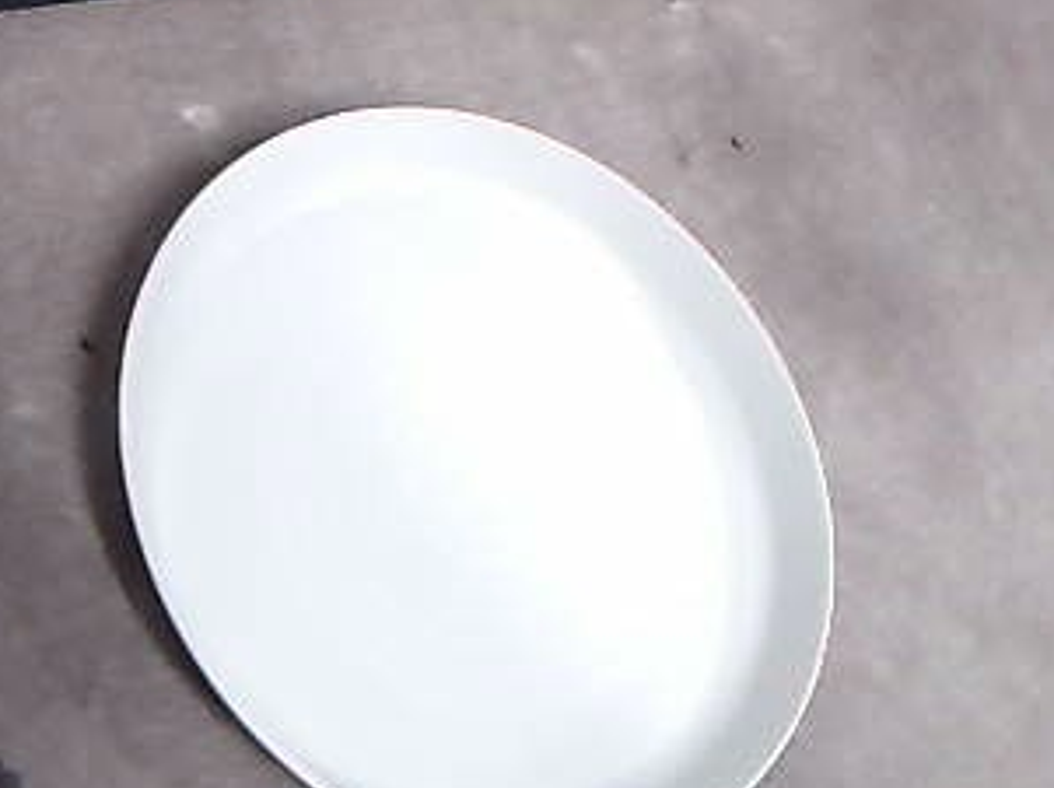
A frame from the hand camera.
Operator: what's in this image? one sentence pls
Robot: An empty, round white dish with a raised rim sits on a mottled grey-brown surface, cut off at the bottom of the frame.
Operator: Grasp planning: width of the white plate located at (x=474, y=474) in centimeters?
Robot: Around 18.6 centimeters
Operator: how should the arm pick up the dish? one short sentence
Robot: Pinch it gently by the raised rim and keep it level while lifting.
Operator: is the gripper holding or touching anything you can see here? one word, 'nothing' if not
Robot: Nothing
